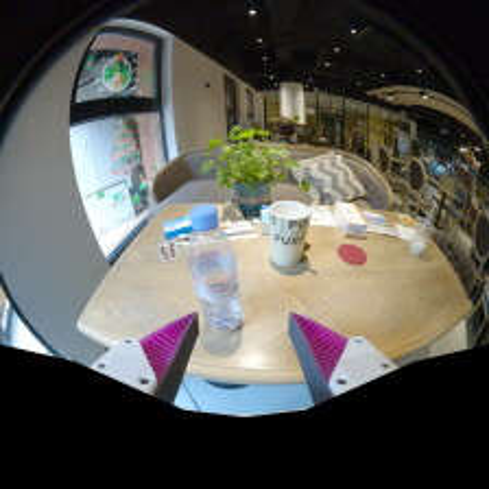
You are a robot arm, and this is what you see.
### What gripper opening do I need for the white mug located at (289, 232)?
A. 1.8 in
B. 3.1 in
B

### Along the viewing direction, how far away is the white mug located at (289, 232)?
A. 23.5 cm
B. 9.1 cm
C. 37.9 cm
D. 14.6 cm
C

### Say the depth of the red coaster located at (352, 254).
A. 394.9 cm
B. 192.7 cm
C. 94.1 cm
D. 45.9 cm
D

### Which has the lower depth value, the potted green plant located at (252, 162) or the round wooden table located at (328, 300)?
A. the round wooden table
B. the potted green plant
A

